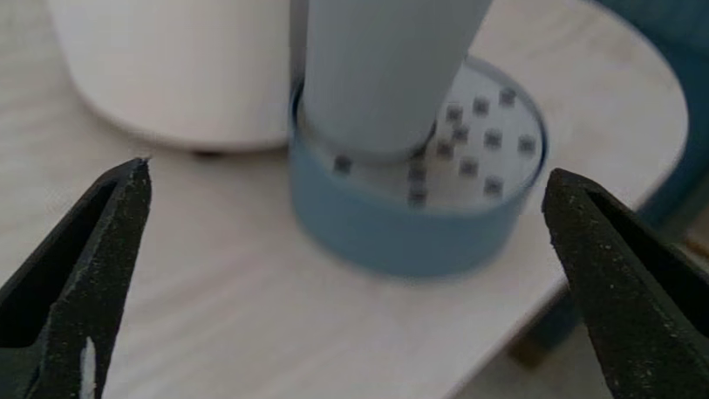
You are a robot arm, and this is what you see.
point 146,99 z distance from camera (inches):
10.6
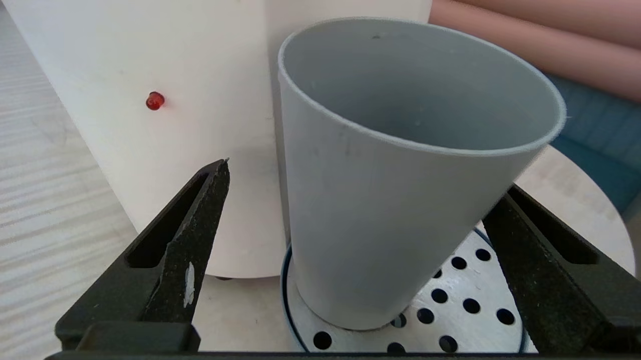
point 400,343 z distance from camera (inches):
5.8
